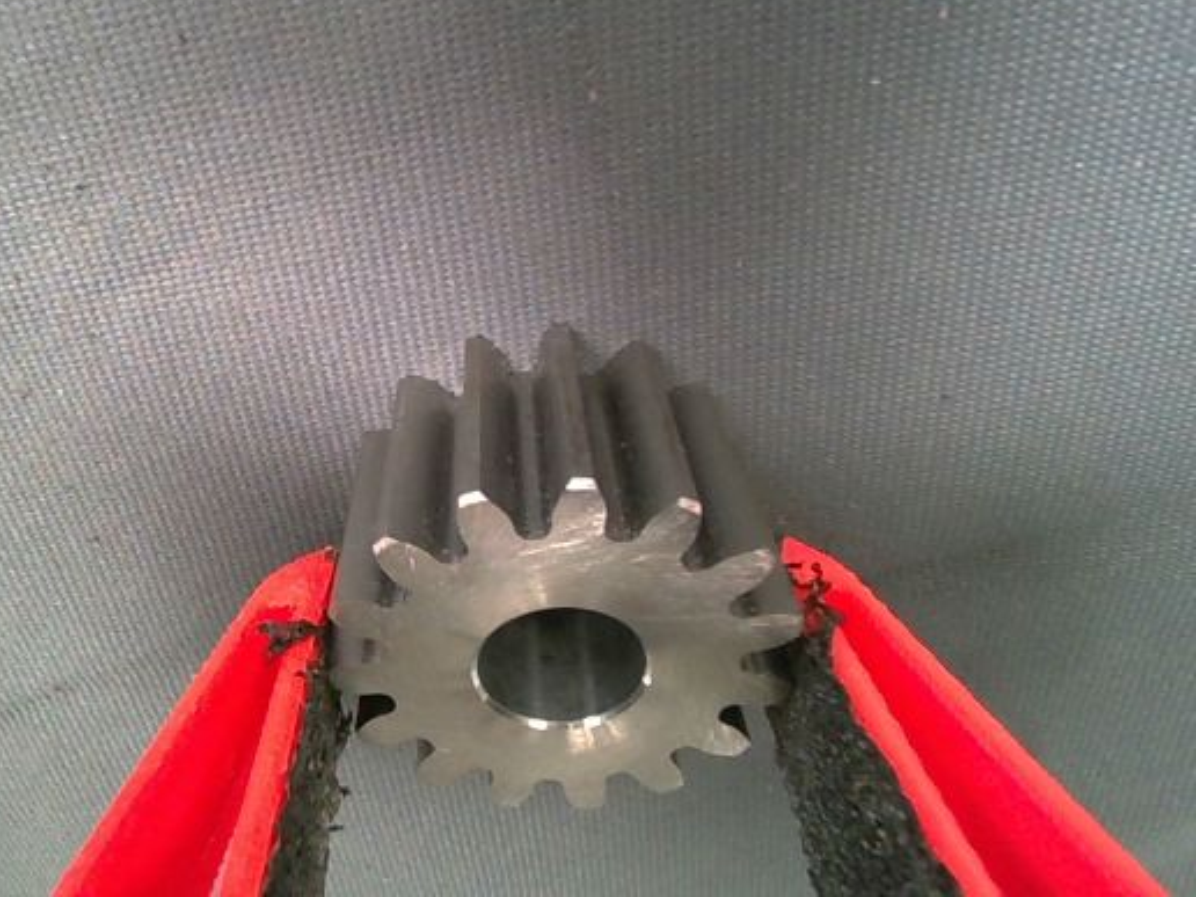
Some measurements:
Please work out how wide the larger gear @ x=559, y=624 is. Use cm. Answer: 4.0 cm
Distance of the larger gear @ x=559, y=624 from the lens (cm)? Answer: 8.6 cm
